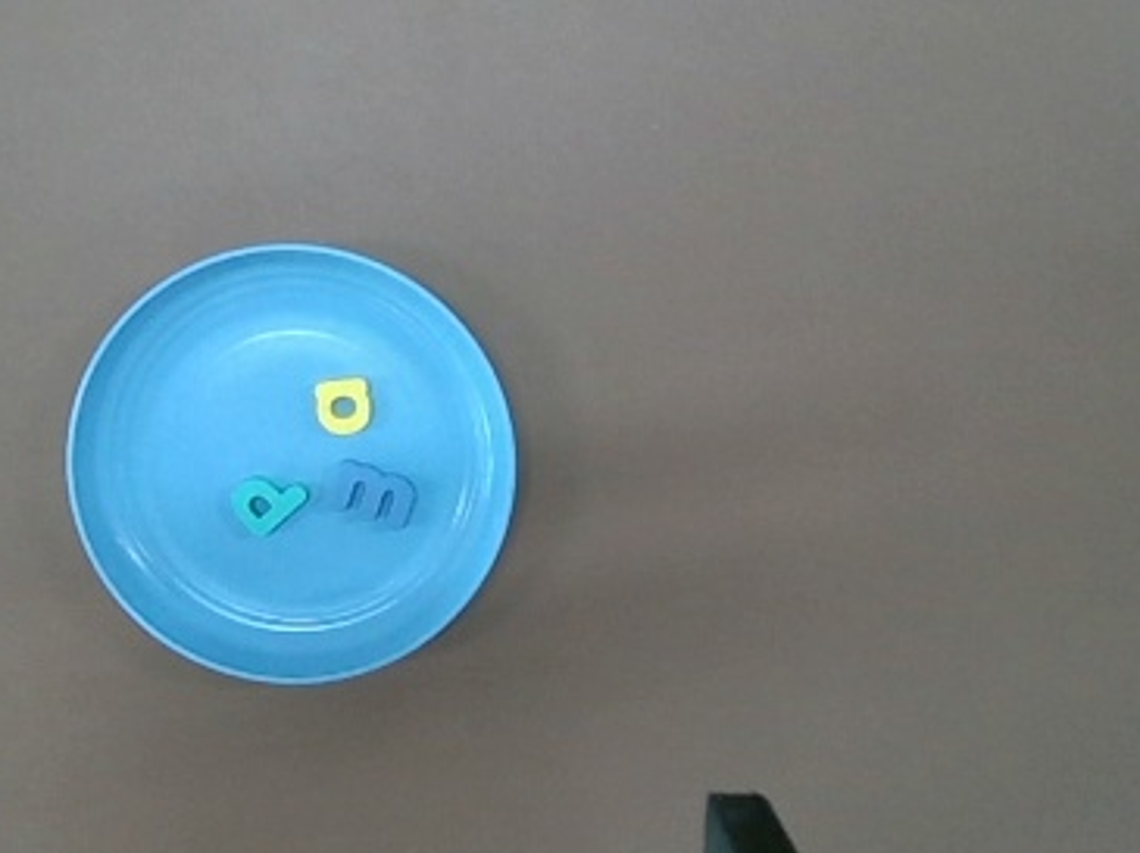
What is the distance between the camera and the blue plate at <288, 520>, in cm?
Approximately 55.5 cm.
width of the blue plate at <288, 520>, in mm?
196 mm, roughly.
